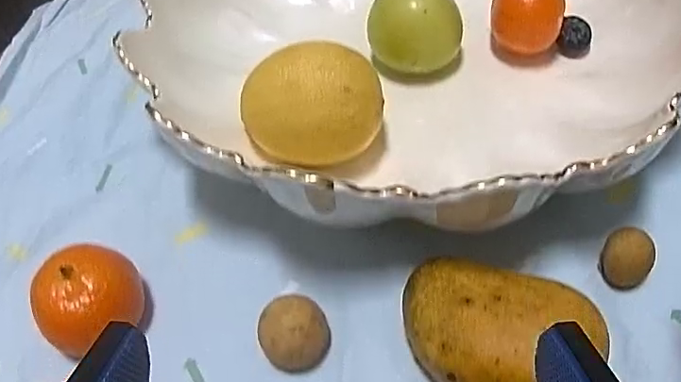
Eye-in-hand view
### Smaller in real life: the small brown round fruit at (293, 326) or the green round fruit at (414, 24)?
the small brown round fruit

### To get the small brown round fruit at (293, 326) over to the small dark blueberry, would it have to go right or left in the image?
right

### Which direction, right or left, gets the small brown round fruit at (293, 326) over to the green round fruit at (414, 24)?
right

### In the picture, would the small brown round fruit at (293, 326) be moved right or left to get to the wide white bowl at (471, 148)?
right

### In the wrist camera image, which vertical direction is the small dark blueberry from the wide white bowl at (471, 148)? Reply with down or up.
up

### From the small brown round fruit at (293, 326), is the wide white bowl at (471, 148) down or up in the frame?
up

